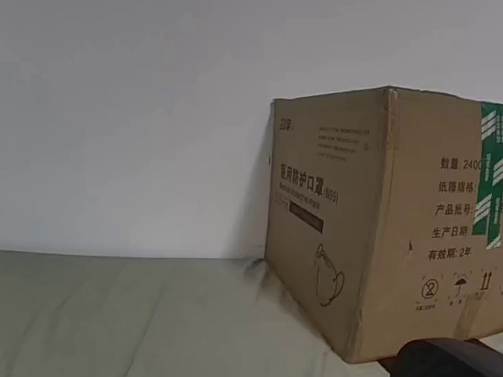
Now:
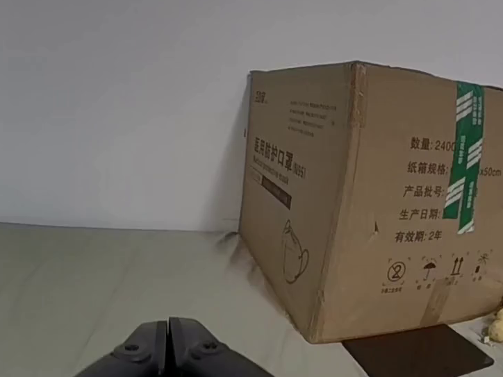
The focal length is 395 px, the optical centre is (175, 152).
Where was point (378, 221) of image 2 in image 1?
[412, 240]
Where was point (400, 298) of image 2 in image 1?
[434, 314]
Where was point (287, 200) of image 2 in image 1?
[318, 224]
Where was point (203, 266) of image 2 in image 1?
[234, 293]
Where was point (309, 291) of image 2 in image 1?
[345, 313]
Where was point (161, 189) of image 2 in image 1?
[187, 218]
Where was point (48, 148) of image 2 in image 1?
[74, 178]
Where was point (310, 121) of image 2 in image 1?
[341, 145]
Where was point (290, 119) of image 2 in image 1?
[319, 144]
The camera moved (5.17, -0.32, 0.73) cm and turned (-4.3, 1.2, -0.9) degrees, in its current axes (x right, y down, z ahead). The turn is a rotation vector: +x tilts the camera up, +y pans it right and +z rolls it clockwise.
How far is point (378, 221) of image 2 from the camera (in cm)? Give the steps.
Match in image 1: (412, 240)
Lens distortion: too large to triangulate
Depth by eye ≈ 60.5 cm
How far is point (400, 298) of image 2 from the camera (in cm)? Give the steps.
Match in image 1: (434, 314)
Lens distortion: too large to triangulate
Depth by eye ≈ 63.8 cm
